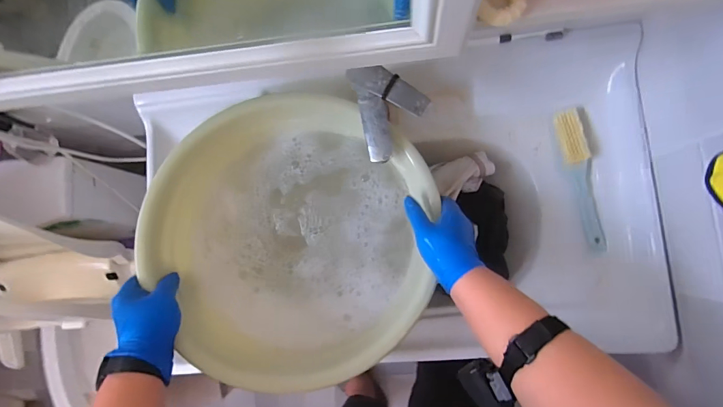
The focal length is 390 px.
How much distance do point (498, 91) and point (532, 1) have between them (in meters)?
0.321

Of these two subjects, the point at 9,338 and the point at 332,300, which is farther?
the point at 9,338

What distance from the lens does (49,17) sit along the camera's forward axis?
73.29 inches

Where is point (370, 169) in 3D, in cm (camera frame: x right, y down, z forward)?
(1.5, -5.4, 62.6)

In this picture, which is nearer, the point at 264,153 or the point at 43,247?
the point at 264,153

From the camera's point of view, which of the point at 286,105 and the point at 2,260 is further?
the point at 2,260

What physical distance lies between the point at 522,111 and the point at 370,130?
0.292 metres

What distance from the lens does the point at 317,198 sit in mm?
637

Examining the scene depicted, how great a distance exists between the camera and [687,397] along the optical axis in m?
0.591

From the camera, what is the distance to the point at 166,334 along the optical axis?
0.485 meters

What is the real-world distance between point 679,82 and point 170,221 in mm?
750

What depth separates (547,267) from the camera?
0.673m

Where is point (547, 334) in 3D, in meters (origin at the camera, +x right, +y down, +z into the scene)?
(0.186, 0.132, 0.390)

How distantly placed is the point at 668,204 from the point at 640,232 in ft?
0.191

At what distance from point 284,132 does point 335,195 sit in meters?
0.140

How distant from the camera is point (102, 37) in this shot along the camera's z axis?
1.320 meters

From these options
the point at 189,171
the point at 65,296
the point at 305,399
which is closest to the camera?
the point at 189,171

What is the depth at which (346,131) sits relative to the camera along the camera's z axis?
639 mm

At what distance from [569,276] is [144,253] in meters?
0.672

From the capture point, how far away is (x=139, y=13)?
57.9 centimetres

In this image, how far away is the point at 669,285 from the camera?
0.594 meters

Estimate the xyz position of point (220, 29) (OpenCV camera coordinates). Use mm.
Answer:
(-242, -299, 667)

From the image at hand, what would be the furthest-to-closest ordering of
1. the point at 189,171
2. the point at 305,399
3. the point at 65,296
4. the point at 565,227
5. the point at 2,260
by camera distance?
1. the point at 305,399
2. the point at 65,296
3. the point at 2,260
4. the point at 565,227
5. the point at 189,171
